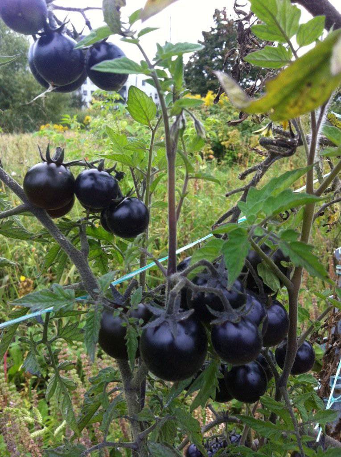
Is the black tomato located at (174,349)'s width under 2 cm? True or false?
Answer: False
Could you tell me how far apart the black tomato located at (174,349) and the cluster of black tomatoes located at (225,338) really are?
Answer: ~4 cm
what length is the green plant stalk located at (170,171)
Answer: ~18 cm
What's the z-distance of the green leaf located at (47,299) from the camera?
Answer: ~46 cm
